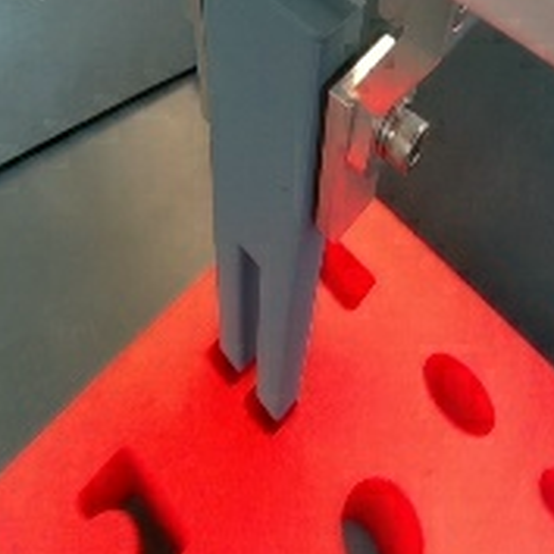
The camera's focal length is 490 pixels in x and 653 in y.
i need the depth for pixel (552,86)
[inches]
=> About 9.9 inches.
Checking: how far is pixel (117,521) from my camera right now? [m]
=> About 0.194 meters.
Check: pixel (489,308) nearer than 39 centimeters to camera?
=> Yes.
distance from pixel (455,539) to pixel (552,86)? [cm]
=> About 17.6 centimeters.
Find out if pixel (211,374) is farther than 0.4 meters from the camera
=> No.
